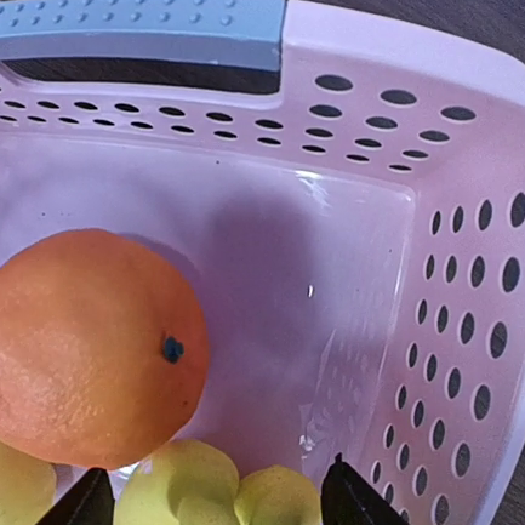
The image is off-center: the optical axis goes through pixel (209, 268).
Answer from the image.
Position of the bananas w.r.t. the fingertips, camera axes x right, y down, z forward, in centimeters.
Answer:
(-1.0, 0.7, 0.7)
